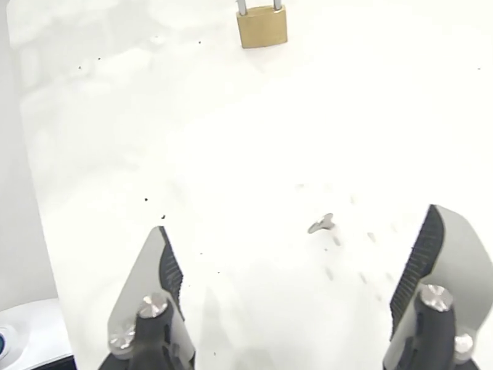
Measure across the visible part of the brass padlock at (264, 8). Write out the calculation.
Real span ≈ 4.1 cm
Edge pixels: (238, 11), (283, 6)
Span in pixels = sqrt((283 - 238)^2 + (11 - 6)^2) = 45 px
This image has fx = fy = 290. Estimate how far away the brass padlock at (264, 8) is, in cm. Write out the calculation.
Depth = focal length * real span / span in pixels = 290 * 4.1 / 45 = 26.4 cm
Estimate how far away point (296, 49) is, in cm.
27.9
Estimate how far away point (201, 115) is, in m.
0.26
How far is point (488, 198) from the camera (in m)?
0.21
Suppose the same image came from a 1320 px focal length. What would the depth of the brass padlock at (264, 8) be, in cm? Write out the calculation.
Depth = focal length * real span / span in pixels = 1320 * 4.1 / 45 = 120.3 cm
